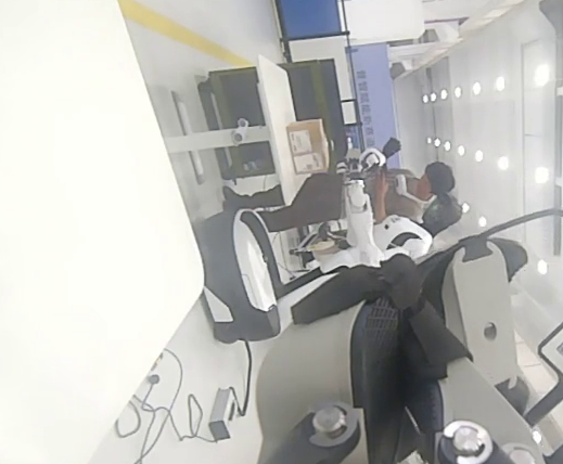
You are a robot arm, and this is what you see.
Of the surface at (137,131) and the surface at (430,14), the shallower in depth is the surface at (137,131).
Relative to the surface at (299,189), the surface at (244,41) is further back by 2.57 metres.
distance from the surface at (491,191) to the surface at (436,299) is roughly 7.05 metres
Of the surface at (436,299) and the surface at (491,191), the one nearer the lens is the surface at (436,299).
